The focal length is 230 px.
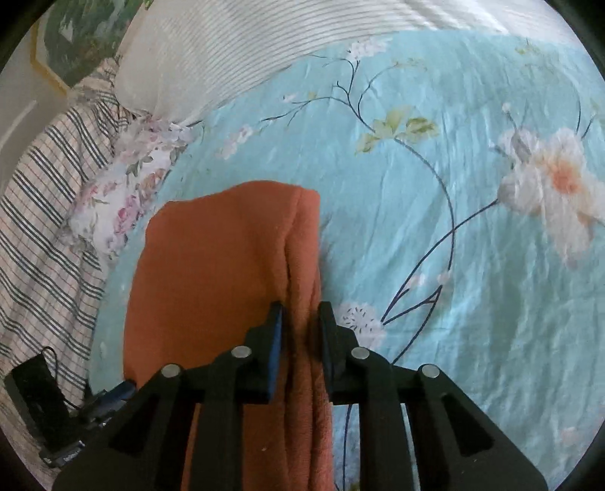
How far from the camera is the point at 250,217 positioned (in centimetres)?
15.2

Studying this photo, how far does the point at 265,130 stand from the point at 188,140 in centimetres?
30.2

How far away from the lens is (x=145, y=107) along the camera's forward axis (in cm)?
45.1

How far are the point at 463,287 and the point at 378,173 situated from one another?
0.103m

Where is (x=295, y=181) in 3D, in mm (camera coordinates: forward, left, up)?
(205, 4, 62)

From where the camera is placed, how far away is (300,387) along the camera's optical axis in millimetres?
92

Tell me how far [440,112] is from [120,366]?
0.489 metres

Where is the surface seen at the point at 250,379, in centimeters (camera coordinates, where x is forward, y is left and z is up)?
(6.9, 1.7, -4.4)

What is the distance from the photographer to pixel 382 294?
123 mm

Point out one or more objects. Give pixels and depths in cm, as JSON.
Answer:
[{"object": "bedspread", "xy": [453, 264], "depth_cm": 10.9}, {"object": "cloth", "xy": [212, 257], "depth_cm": 15.7}]

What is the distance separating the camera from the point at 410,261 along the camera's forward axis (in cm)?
12.4

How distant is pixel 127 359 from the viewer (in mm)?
167

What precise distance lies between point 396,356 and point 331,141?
0.183 meters

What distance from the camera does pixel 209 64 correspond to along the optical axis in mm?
319

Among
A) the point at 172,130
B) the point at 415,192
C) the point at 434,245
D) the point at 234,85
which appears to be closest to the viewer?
the point at 434,245

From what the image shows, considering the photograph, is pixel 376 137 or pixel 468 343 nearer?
pixel 468 343

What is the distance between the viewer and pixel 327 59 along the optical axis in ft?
0.822

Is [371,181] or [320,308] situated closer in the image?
[320,308]
